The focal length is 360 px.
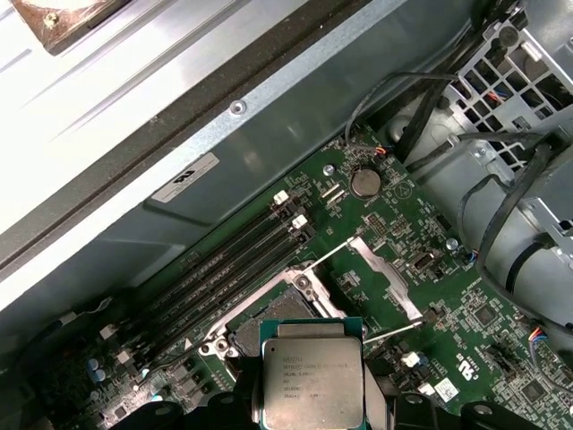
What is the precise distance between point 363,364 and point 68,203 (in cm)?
12.2

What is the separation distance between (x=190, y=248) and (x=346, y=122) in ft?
0.47

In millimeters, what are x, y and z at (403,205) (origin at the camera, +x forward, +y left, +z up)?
(251, -83, 10)

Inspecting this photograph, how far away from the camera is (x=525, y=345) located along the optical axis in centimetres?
24.0

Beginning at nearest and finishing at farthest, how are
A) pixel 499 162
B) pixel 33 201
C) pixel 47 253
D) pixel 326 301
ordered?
pixel 47 253
pixel 326 301
pixel 499 162
pixel 33 201

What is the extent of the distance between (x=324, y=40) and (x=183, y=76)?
21.2 cm

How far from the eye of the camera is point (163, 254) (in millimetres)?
235

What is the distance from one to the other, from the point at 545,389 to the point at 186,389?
0.798ft

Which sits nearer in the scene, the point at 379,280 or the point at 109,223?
the point at 109,223

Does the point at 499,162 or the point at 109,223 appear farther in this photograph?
the point at 499,162

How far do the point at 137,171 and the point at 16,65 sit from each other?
28.0 centimetres

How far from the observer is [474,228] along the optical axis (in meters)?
0.26

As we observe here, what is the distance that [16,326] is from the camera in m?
0.17

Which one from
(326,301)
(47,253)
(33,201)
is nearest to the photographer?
(47,253)

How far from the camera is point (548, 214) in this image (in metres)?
0.17

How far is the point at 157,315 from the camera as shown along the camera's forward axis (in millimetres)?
252

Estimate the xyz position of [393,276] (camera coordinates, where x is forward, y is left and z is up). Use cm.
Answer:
(24.4, -7.4, -3.9)

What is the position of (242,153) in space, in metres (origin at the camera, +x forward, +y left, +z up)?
(0.166, 0.021, 0.031)

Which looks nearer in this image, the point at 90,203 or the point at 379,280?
the point at 90,203

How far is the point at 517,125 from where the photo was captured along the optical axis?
22.4 cm

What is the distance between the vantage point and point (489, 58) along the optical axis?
20.9cm

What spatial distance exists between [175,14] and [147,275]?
0.703 ft

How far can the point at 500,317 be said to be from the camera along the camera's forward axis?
242mm
